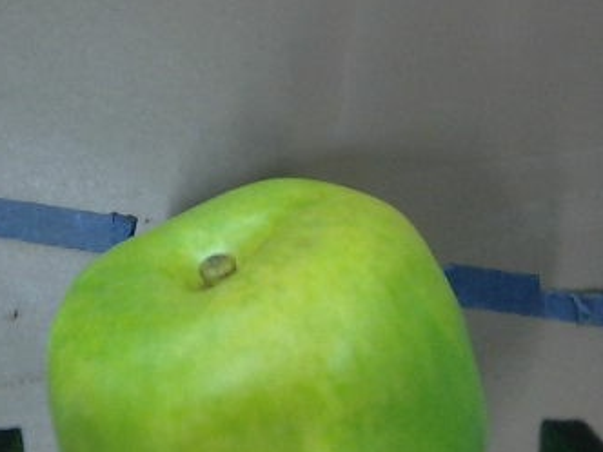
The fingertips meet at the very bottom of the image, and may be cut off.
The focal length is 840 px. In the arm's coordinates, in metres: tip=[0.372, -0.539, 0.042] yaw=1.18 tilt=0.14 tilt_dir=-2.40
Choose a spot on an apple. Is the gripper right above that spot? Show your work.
Apple: pixel (269, 403)
Going straight down, the gripper lands at: (276, 443)
Offset right in the image ≈ 0.001 m
Offset up in the image ≈ 0.020 m
Image right, in the arm's axes = (cos(yaw), sin(yaw)) = (cos(1.18), sin(1.18)) = (0.381, 0.925)
Image up, in the arm's axes = (-sin(yaw), cos(yaw)) = (-0.925, 0.381)
Move = offset right × image right + offset up × image up = 0.001 × (0.381, 0.925) + 0.020 × (-0.925, 0.381) = (-0.018, 0.009) m
Goal = tip + move = (0.372, -0.539) + (-0.018, 0.009) = (0.354, -0.530) m
Distance to move = √((-0.018)² + 0.009²) = 0.02012 m
Lined up (within 0.02 m)? 0.02012 ≥ 0.02, so no
